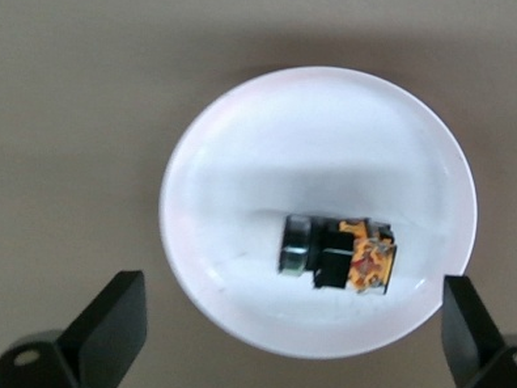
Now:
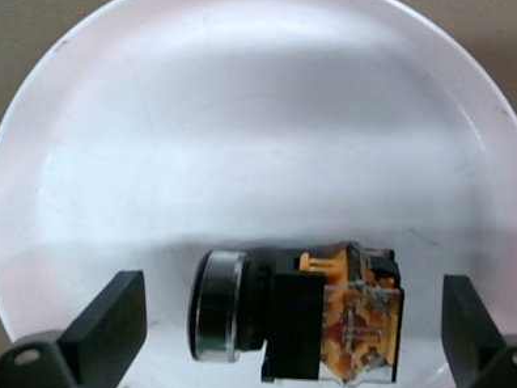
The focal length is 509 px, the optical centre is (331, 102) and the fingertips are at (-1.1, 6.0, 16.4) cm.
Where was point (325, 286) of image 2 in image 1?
[354, 240]
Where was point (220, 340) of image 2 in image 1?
[297, 264]
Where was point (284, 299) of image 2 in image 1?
[333, 245]
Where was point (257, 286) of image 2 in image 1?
[317, 237]
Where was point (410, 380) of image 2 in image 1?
[394, 294]
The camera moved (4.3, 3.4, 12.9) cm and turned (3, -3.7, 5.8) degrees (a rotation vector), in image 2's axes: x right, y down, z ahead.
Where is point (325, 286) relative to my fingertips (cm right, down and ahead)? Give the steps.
Same point in image 1: (354, 240)
Lens distortion: small
Without the rotation = (354, 240) rotated by (-3, 3.7, -5.8) degrees = (403, 265)
Parallax in x = 403 - 325 = 78 px
Pixels from centre = 403 - 331 = 72 px
Depth = (focal length × move right - pixels from centre × move ahead) / parallax = (509 × 4.3 - 72 × 12.9) / 78 = (2188.7 - 928.8) / 78 = 1259.9 / 78 = 16.2 cm
Right of the camera = (x - centre x) × depth / focal length = (325 - 331) × 16.2 / 509 = -0.2 cm
Down from the camera = (y - centre y) × depth / focal length = (286 - 102) × 16.2 / 509 = 5.9 cm
From the fingertips = (right, down, depth) - fingertips = (-0.2, 5.9, 16.2) - (-1.1, 6.0, 16.4) = (0.9, -0.1, -0.2) cm
Between the fingers? yes
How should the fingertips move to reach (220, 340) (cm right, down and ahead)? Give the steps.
Same point in image 1: (297, 264)
Lens distortion: small
Without the rotation = (297, 264) rotated by (-3, 3.7, -5.8) degrees = (348, 295)
Parallax in x = 348 - 220 = 128 px
Pixels from centre = 348 - 331 = 17 px
Depth = (focal length × move right - pixels from centre × move ahead) / parallax = (509 × 4.3 - 17 × 12.9) / 128 = (2188.7 - 219.3) / 128 = 1969.4 / 128 = 15.4 cm
Right of the camera = (x - centre x) × depth / focal length = (220 - 331) × 15.4 / 509 = -3.4 cm
Down from the camera = (y - centre y) × depth / focal length = (340 - 102) × 15.4 / 509 = 7.2 cm
From the fingertips = (right, down, depth) - fingertips = (-3.4, 7.2, 15.4) - (-1.1, 6.0, 16.4) = (-2.3, 1.2, -1.0) cm
Between the fingers? maybe
